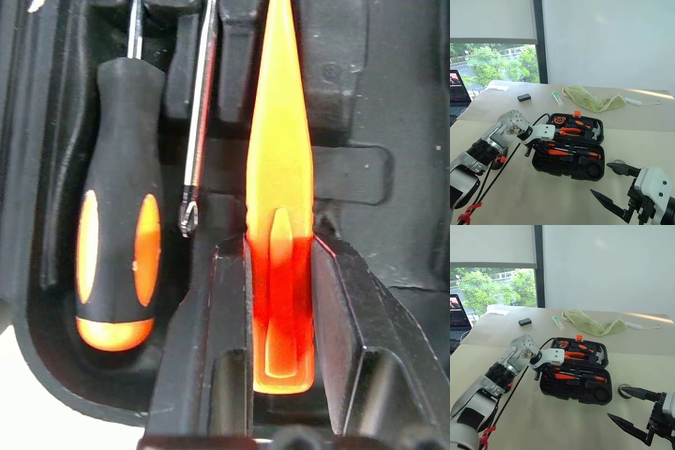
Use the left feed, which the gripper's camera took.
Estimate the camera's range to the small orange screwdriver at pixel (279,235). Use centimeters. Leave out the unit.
9.2

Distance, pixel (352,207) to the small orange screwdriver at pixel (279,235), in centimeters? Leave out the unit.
3.5

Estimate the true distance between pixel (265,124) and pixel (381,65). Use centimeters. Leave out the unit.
5.1

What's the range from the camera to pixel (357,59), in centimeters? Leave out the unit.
9.9

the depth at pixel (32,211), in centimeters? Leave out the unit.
10.0

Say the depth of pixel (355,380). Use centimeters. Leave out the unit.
6.1

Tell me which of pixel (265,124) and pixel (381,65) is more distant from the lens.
pixel (381,65)

